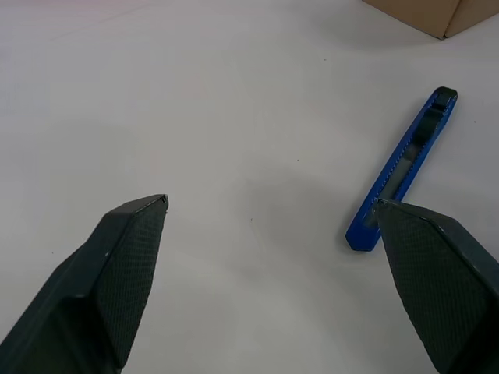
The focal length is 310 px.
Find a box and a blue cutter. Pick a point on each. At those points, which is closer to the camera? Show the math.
Box: pixel (442, 19), depth ≈ 23.0 cm
Blue cutter: pixel (394, 181), depth ≈ 15.7 cm
Compare the depths: 15.7 < 23.0
Answer: blue cutter
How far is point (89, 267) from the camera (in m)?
0.060
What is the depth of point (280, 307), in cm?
13.0
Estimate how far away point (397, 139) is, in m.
0.174
